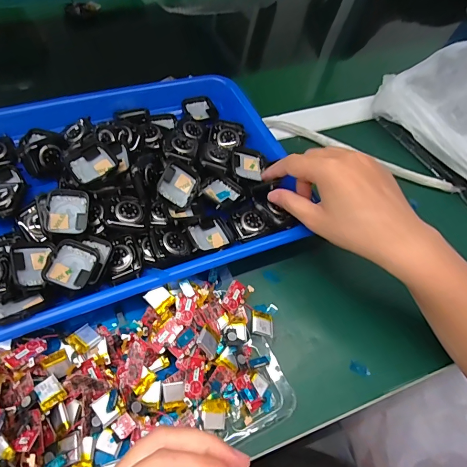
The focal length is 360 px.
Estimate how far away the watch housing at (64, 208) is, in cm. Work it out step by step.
Endpoints: (45, 209), (90, 209)
Real span ≈ 4.0 cm
Span in pixels = 90 - 45 = 45 px
Distance = focal length × real span / span in pixels = 360 × 4.0 / 45 = 32.0 cm
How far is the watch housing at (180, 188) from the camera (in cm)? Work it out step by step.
Endpoints: (191, 166), (173, 206)
Real span ≈ 4.1 cm
Span in pixels = √((191 - 173)² + (206 - 166)²) = 44 px
Distance = focal length × real span / span in pixels = 360 × 4.1 / 44 = 33.5 cm
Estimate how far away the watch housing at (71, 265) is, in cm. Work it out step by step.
Endpoints: (81, 243), (60, 286)
Real span ≈ 4.0 cm
Span in pixels = √((81 - 60)² + (286 - 243)²) = 48 px
Distance = focal length × real span / span in pixels = 360 × 4.0 / 48 = 30.0 cm
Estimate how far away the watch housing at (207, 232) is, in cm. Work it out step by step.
Endpoints: (192, 243), (227, 229)
Real span ≈ 3.5 cm
Span in pixels = √((227 - 192)² + (243 - 229)²) = 38 px
Distance = focal length × real span / span in pixels = 360 × 3.5 / 38 = 33.2 cm
